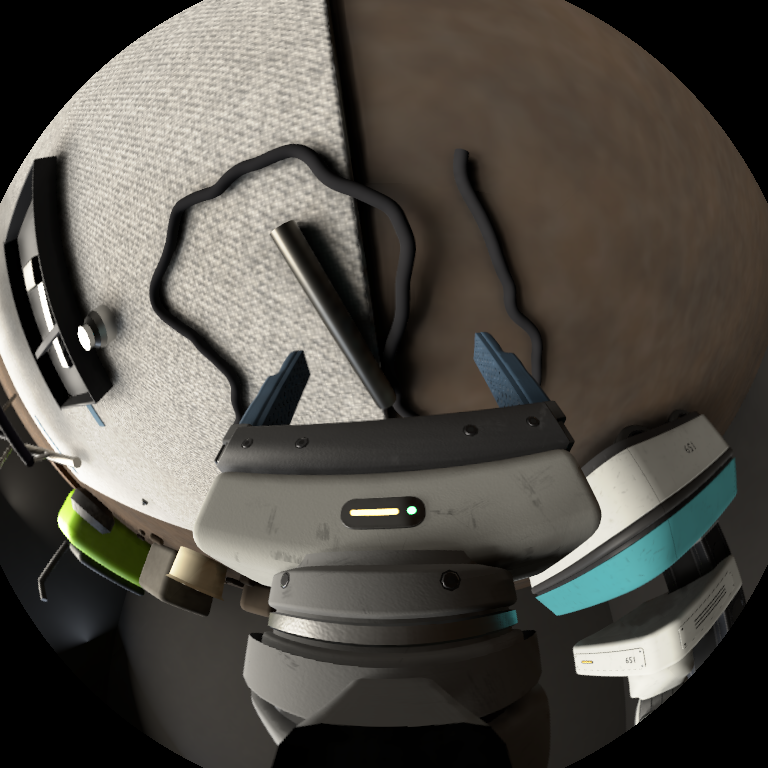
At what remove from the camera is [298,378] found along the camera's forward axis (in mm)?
149

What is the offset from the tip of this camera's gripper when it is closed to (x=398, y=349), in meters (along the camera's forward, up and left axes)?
(0.083, 0.014, -0.010)

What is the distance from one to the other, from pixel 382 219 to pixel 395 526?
0.680 ft

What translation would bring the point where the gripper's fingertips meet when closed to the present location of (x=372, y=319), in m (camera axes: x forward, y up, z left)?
(0.054, 0.036, 0.014)

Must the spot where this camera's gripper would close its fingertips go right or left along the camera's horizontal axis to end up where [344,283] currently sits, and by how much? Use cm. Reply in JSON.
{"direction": "left", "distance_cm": 3.6}

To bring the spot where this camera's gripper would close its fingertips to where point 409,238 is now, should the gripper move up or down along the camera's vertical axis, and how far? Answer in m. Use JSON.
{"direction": "up", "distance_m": 0.086}

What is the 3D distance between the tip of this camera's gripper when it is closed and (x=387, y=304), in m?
0.077

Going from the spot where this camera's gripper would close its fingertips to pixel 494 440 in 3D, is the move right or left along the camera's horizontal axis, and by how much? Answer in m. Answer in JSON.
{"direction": "right", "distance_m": 0.027}

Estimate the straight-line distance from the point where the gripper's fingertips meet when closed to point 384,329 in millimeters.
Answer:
78

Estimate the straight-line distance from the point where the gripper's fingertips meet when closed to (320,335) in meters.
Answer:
0.088

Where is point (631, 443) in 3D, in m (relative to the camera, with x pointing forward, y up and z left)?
(0.277, -0.100, -0.415)

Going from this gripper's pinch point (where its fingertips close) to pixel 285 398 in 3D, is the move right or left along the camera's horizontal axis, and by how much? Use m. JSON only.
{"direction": "left", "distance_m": 0.056}

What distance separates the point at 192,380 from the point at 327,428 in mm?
276

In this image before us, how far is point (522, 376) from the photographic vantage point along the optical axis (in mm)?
108

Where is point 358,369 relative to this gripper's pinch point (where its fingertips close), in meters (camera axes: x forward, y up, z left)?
(0.056, -0.007, 0.025)

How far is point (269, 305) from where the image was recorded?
0.204 meters

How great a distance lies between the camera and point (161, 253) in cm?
16.2

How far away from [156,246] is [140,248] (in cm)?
2.9

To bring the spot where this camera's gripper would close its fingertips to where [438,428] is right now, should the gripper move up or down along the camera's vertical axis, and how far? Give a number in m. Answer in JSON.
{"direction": "down", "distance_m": 0.033}

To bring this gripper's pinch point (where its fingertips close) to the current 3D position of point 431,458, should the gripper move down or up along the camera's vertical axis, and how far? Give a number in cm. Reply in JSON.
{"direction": "down", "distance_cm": 3.9}
